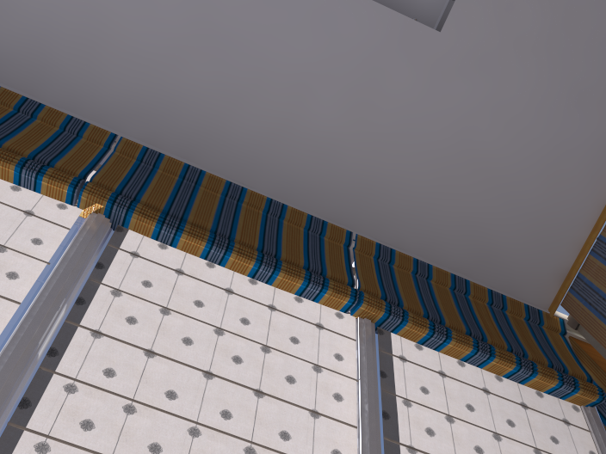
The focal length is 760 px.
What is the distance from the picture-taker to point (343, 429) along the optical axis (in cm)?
337

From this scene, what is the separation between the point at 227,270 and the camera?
4.01m

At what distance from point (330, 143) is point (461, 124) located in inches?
32.0

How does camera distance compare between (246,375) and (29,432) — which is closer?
(29,432)

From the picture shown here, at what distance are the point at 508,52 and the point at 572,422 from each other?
218 cm

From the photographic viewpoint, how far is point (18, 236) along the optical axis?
3.53m

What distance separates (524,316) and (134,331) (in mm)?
2647

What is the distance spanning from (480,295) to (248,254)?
1.70 m

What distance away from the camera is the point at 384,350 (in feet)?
13.1

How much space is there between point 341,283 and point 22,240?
65.3 inches

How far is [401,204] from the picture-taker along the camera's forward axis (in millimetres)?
4802

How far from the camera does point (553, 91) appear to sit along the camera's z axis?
15.3 ft

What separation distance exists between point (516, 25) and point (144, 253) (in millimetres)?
2561

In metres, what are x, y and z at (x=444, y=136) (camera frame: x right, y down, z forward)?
(0.87, -0.56, 4.70)

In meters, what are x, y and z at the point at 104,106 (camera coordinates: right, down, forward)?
(-1.18, -0.72, 4.55)

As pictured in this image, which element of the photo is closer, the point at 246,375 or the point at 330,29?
the point at 246,375

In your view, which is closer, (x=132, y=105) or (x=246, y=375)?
(x=246, y=375)

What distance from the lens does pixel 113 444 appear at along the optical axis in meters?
2.78

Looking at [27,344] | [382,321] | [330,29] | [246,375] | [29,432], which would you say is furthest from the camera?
[330,29]

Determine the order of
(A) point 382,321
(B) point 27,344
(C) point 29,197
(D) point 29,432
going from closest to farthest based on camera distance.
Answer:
(D) point 29,432 < (B) point 27,344 < (C) point 29,197 < (A) point 382,321

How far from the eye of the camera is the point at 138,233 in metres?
3.95

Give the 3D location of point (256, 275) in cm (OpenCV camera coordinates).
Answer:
(-25, 26, 401)

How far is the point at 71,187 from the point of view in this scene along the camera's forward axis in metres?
3.80
